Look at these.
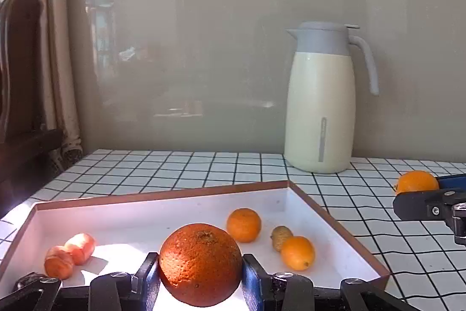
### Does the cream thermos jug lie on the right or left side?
Right

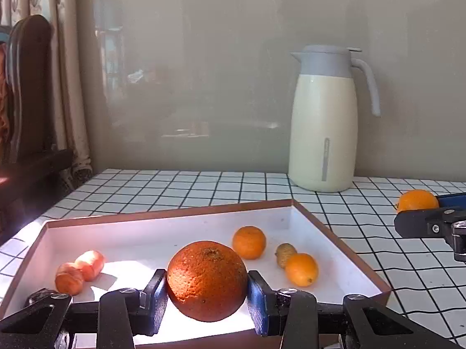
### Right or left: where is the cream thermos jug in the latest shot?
Right

